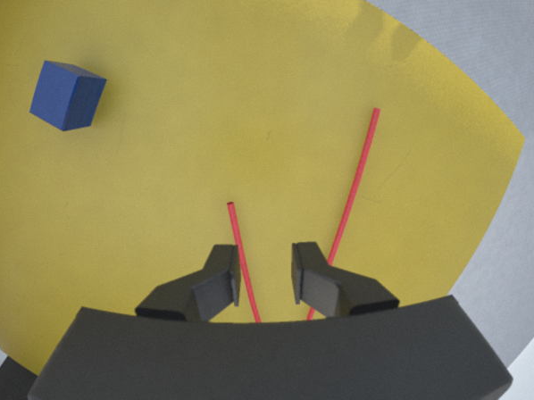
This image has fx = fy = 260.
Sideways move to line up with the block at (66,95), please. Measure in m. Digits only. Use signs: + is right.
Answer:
-0.130
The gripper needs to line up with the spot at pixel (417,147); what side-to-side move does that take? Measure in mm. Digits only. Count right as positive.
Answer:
+132
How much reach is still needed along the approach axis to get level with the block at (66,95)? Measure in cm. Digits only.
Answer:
5.0
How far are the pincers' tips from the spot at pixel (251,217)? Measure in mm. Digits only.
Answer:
94
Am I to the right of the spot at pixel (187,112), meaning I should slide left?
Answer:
yes
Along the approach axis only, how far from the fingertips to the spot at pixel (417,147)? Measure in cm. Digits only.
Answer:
9.9
